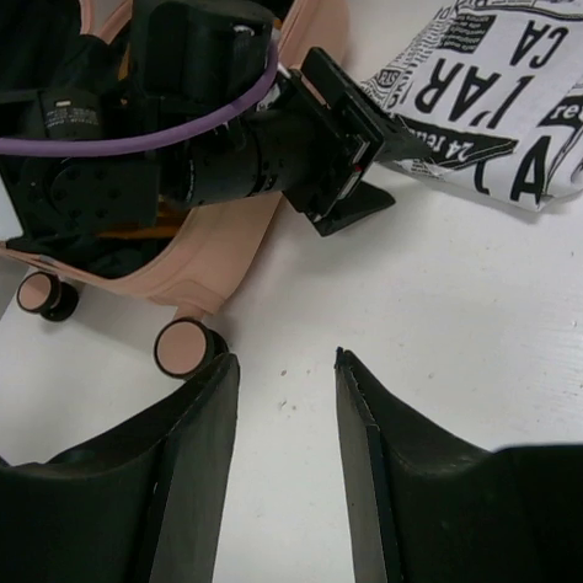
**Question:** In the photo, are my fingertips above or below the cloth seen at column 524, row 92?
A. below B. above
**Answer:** A

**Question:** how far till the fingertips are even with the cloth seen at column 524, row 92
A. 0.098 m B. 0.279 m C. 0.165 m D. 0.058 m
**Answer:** B

